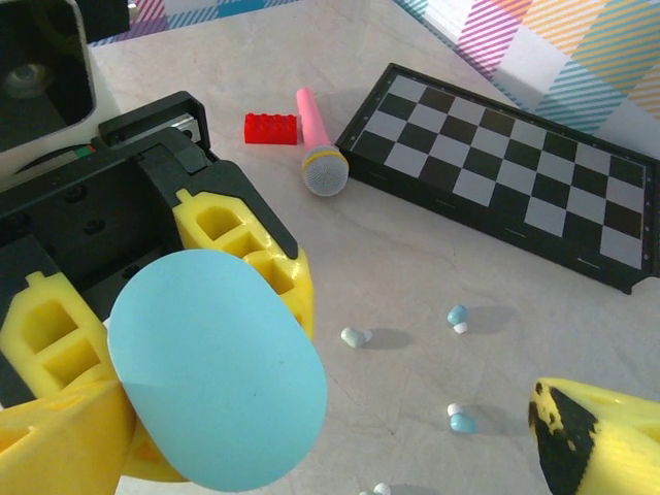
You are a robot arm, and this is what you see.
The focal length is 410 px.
Is the camera more than 10 in away from the tabletop at (340,257)? Answer yes or no.
Yes
Is the spot at pixel (480,340) in excess of 10 in from the lens? Answer yes or no.
Yes
Tell me whether the spot at pixel (320,106) is closer to the camera than the light-blue oval charging case at (216,371). Answer yes or no.
No
